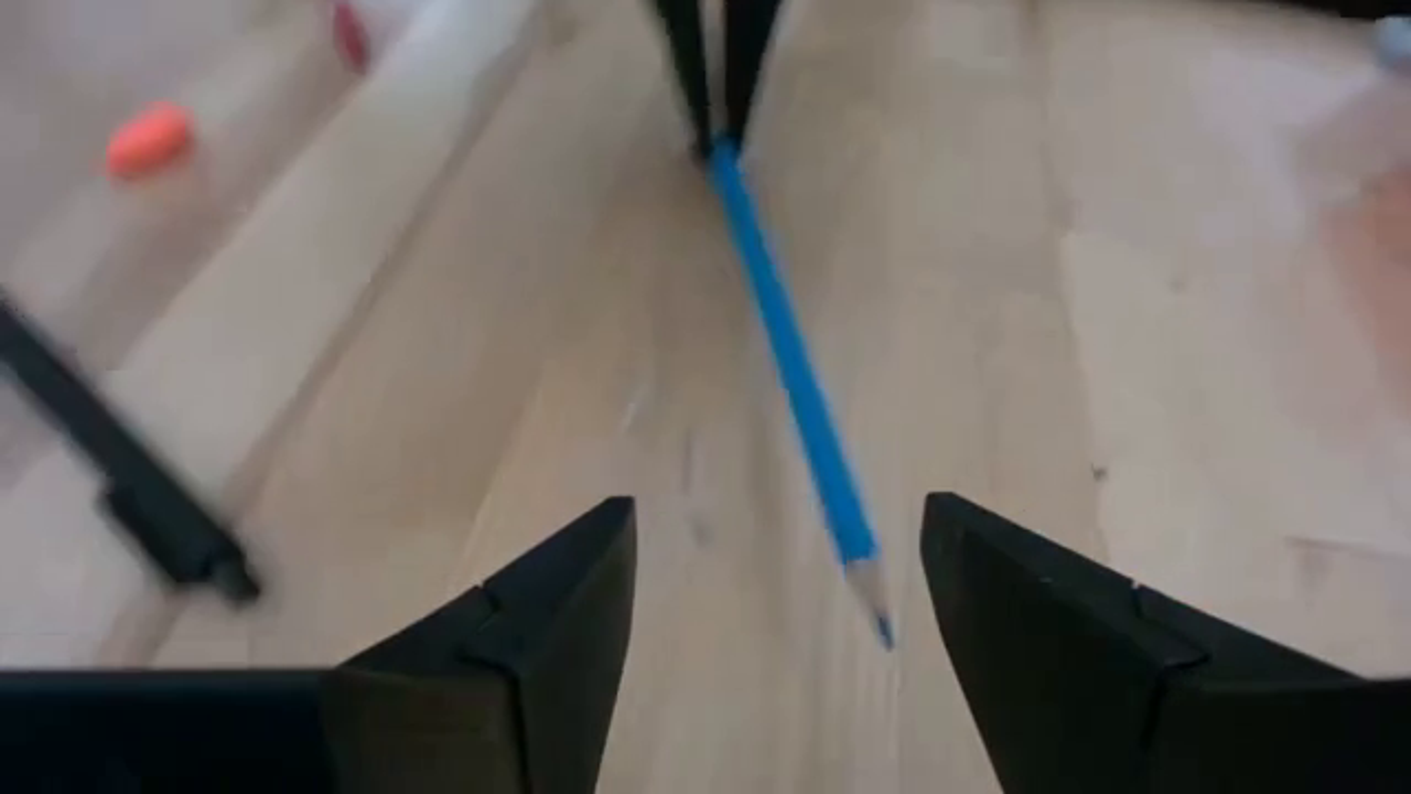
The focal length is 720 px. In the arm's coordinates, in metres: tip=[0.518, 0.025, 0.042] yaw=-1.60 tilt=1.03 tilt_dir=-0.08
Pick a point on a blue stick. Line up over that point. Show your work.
Blue stick: pixel (860, 570)
Where the gripper would land: (743, 631)
Gap right in the image ≈ 0.024 m
Gap up in the image ≈ 0.011 m
Image right, in the arm's axes = (cos(yaw), sin(yaw)) = (cos(-1.60), sin(-1.60)) = (-0.029, -1.000)
Image up, in the arm's axes = (-sin(yaw), cos(yaw)) = (1.000, -0.029)
Move = gap right × image right + gap up × image up = 0.024 × (-0.029, -1.000) + 0.011 × (1.000, -0.029) = (0.010, -0.024) m
Goal = tip + move = (0.518, 0.025) + (0.010, -0.024) = (0.528, 0.001) m
Distance to move = √(0.010² + (-0.024)²) = 0.026 m
Already lined up (within 0.02 m)? 0.026 ≥ 0.02, so no
